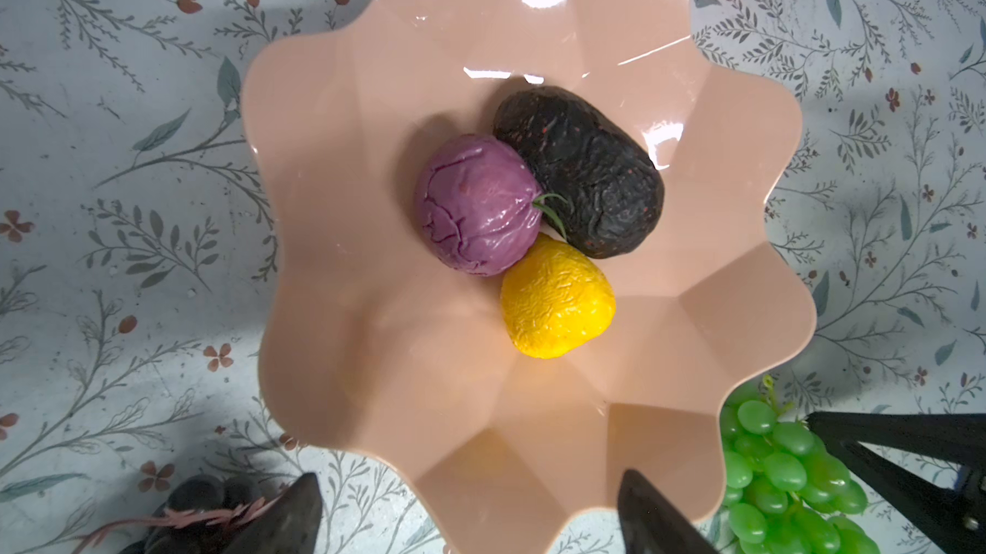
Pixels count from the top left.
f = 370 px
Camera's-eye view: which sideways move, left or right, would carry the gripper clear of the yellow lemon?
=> left
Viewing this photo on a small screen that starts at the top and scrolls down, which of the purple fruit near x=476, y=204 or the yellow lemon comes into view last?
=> the yellow lemon
